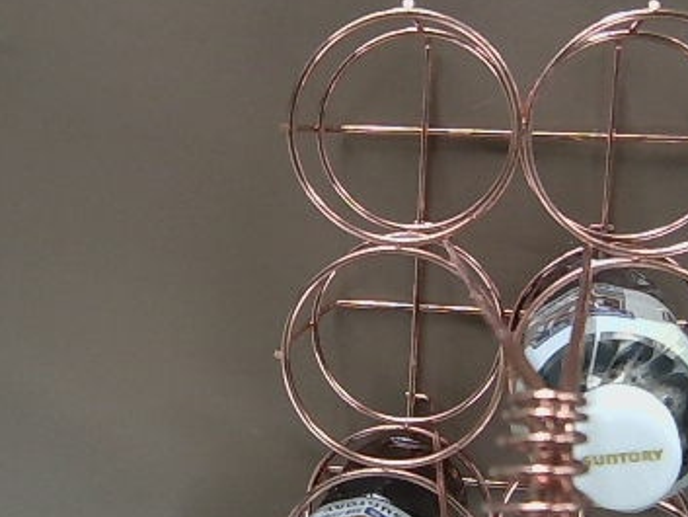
Relative to the camera, point (248,182) sits at a depth of 463 mm.
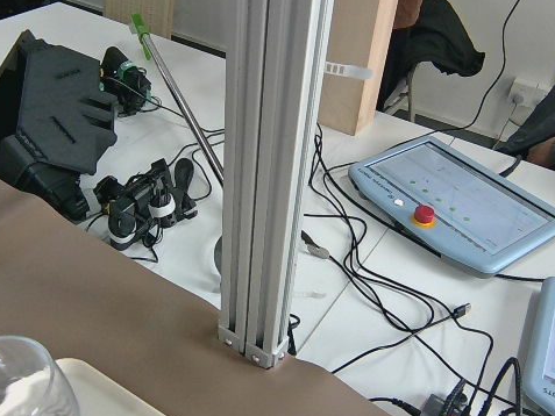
Relative to the camera, point (130,354) sits at a depth of 532 mm.
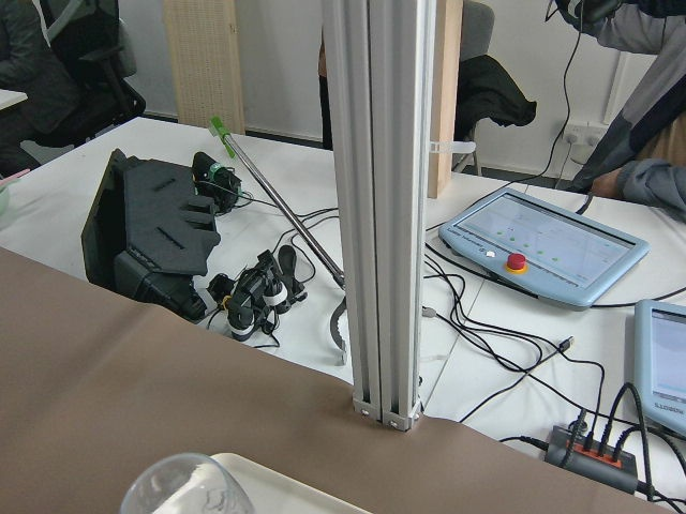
Relative to the camera, point (419,41) sits at a depth of 308 mm.
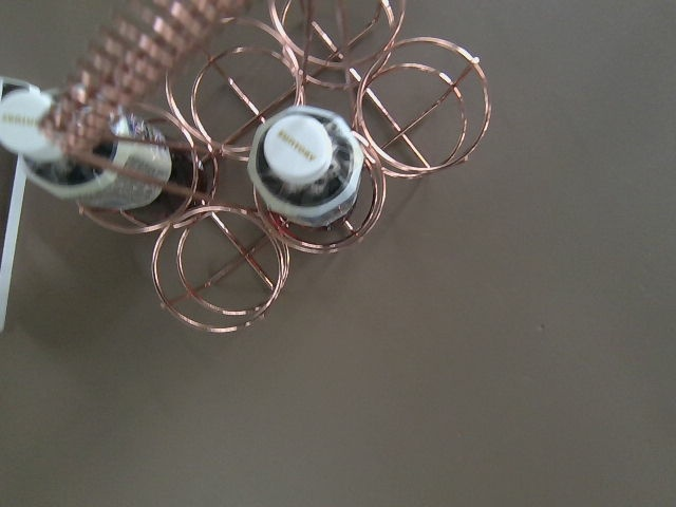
Relative to the camera, point (418,305) sits at a depth of 462 mm.
